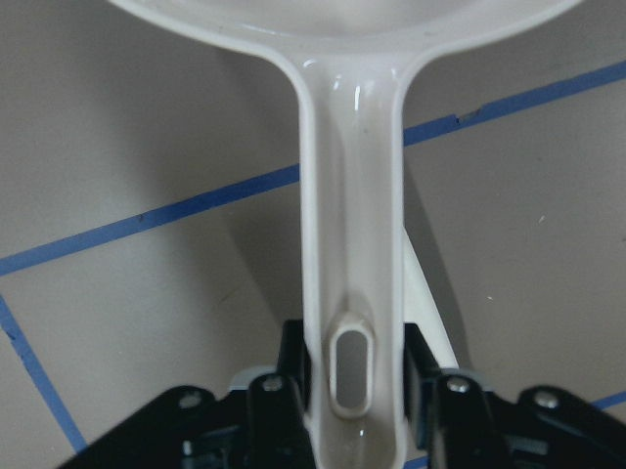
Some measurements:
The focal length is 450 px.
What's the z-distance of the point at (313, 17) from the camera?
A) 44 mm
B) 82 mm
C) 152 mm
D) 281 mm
C) 152 mm
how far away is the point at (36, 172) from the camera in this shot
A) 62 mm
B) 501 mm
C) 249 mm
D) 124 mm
C) 249 mm
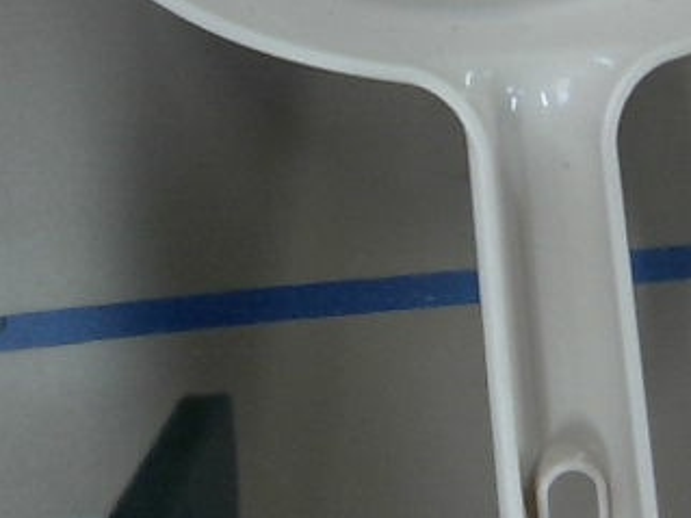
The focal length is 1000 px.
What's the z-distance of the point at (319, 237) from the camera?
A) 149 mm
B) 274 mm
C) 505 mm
B) 274 mm
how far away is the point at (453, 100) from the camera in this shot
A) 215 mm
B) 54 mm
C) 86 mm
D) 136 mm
A) 215 mm
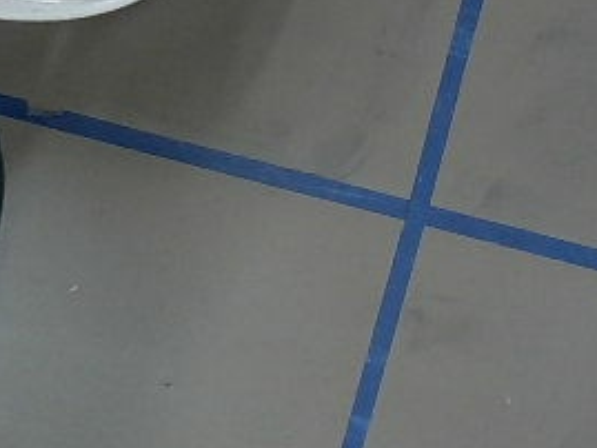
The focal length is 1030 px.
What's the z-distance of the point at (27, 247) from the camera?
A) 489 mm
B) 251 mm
A) 489 mm
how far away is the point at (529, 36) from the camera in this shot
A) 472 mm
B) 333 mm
A) 472 mm
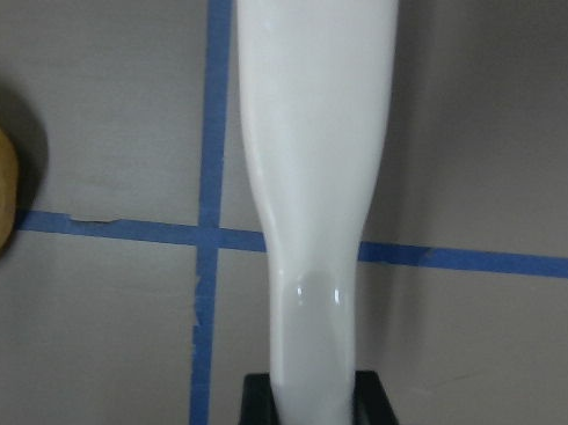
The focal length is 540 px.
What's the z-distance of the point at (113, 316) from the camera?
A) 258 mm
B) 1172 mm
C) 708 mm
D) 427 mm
A) 258 mm
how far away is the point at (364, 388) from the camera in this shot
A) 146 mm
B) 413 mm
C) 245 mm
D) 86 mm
A) 146 mm
